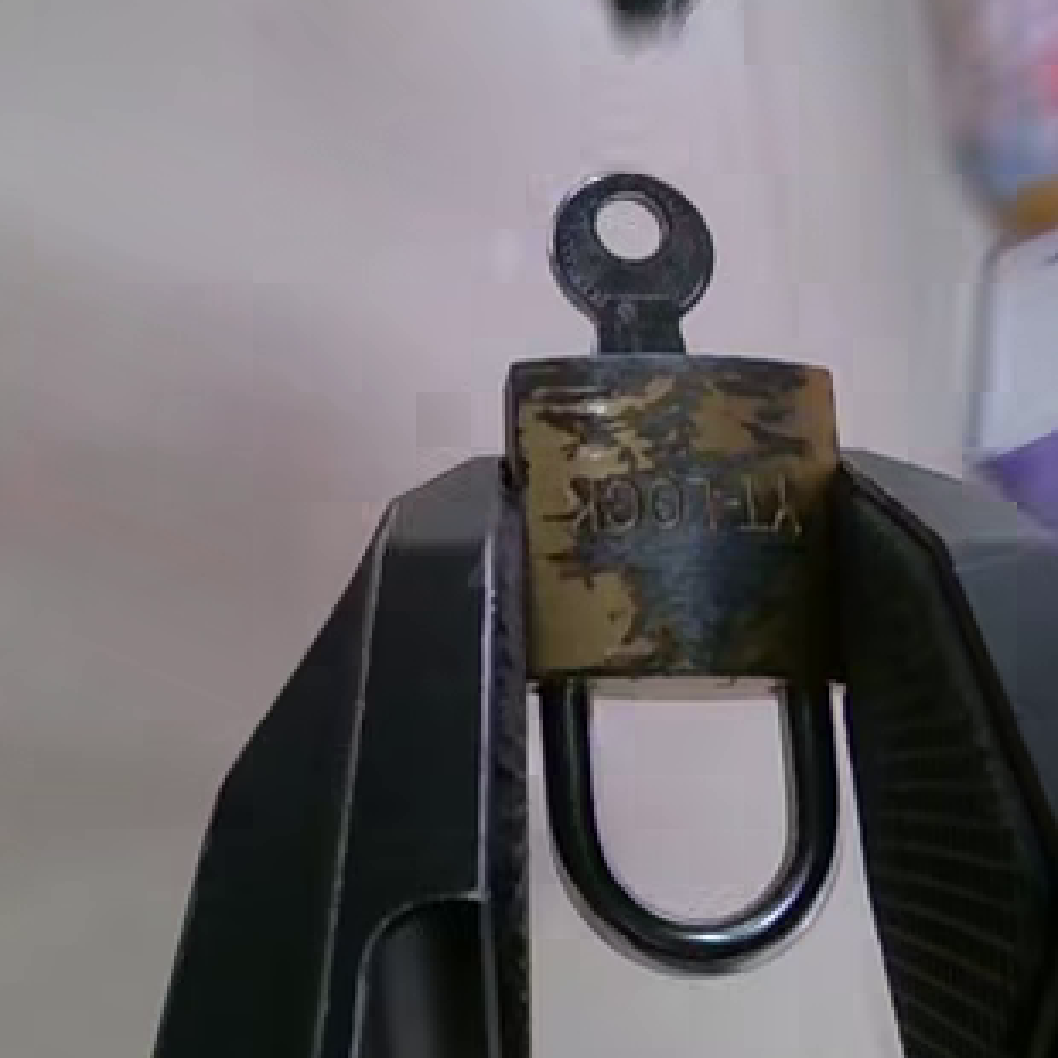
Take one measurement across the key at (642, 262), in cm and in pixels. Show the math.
Physical size ≈ 1.2 cm
Endpoints: (551, 262), (711, 262)
Apparent size = 711 − 551 = 160 px
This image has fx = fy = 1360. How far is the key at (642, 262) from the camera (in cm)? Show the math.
Depth = focal length × physical size / apparent size = 1360 × 1.2 / 160 = 10.2 cm
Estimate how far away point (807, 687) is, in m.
0.091
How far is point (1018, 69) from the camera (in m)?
0.385
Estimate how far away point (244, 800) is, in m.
0.065
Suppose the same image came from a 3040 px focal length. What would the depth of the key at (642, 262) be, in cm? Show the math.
Depth = focal length × physical size / apparent size = 3040 × 1.2 / 160 = 22.8 cm
